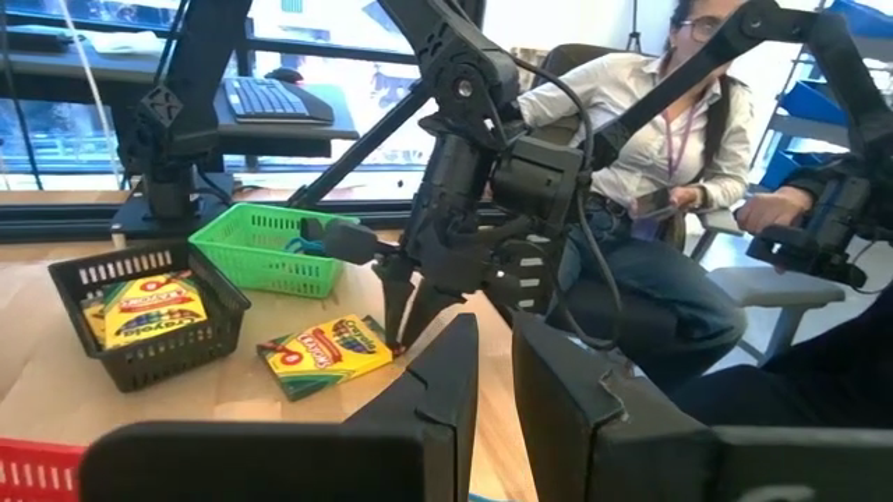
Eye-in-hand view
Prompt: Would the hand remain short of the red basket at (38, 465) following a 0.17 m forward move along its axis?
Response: No.

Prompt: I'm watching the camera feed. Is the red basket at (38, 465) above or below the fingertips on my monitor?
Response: Below.

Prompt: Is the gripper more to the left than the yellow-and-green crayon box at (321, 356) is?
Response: No.

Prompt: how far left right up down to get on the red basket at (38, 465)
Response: Left: 0.231 m, then down: 0.132 m.

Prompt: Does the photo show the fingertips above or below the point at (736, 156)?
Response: Below.

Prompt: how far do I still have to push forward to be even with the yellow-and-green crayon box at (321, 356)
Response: 0.241 m.

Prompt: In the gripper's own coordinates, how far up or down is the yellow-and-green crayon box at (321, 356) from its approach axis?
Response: Down: 0.161 m.

